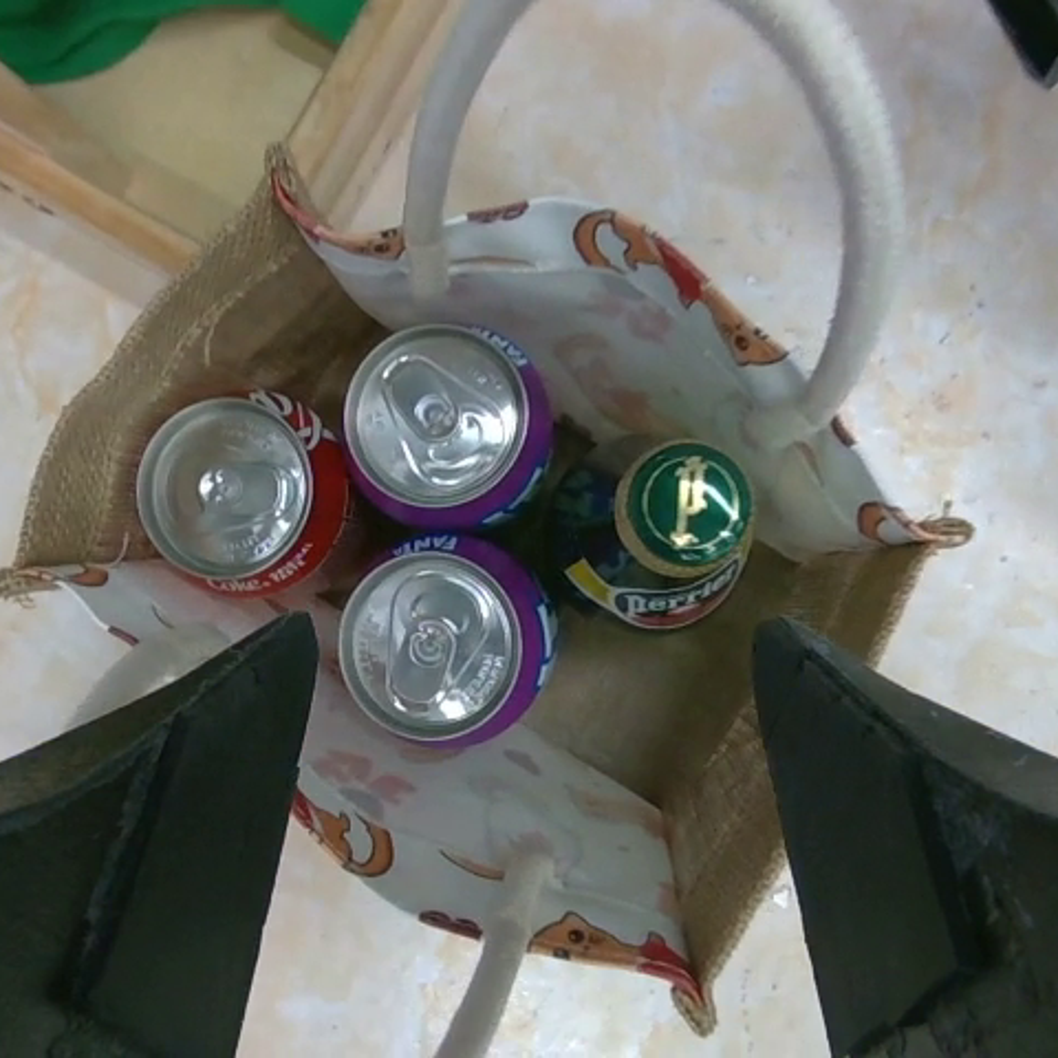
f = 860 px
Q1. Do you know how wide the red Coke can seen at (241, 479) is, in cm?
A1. I'd say 6.1 cm.

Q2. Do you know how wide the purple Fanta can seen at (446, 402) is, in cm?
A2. I'd say 6.1 cm.

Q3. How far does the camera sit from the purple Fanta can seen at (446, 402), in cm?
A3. About 25.2 cm.

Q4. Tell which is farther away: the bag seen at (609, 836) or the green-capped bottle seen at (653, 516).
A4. The bag is deeper.

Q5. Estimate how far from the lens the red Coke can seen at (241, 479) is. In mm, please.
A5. It's 253 mm away.

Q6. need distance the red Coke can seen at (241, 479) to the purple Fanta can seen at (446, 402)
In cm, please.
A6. That's roughly 6.4 cm.

